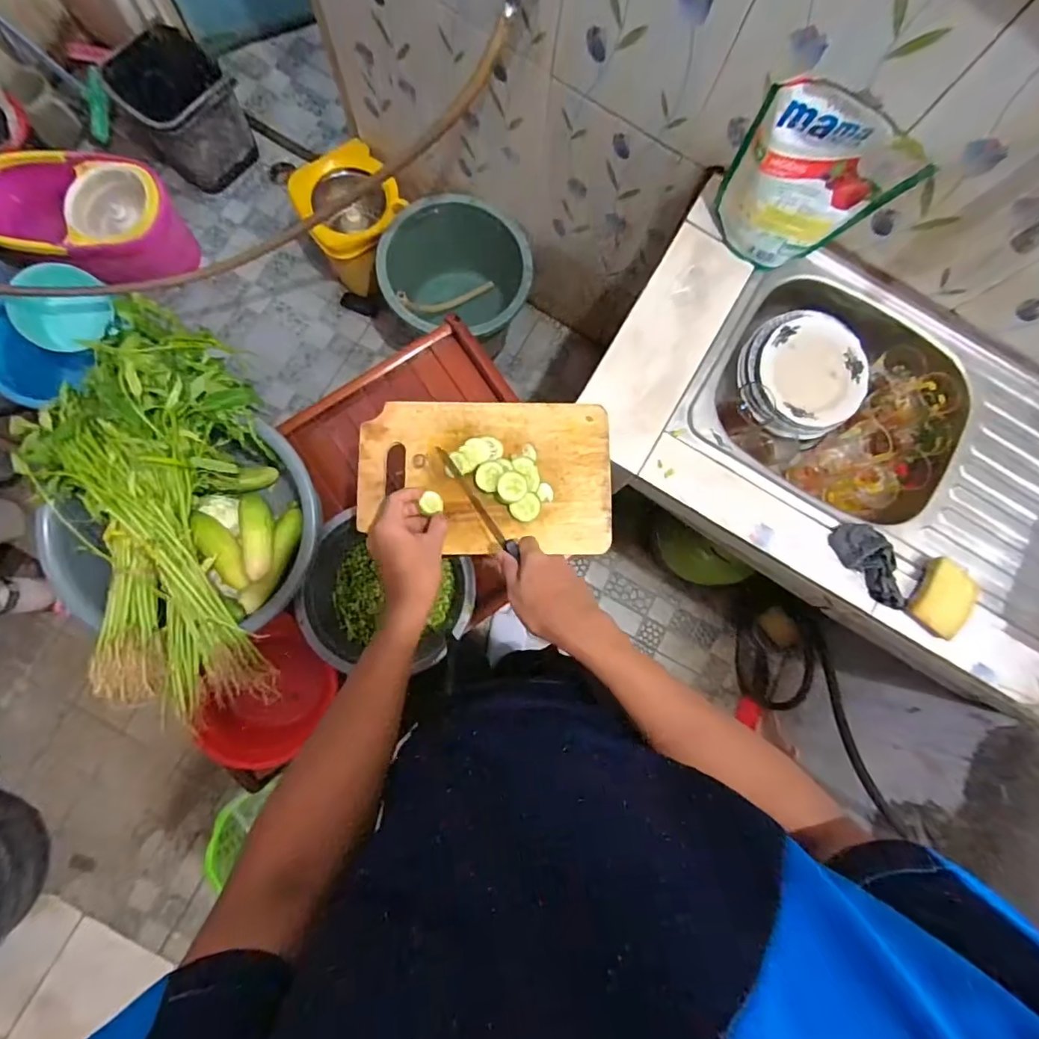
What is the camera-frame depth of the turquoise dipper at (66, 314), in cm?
114.0
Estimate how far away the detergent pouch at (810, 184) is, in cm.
67.5
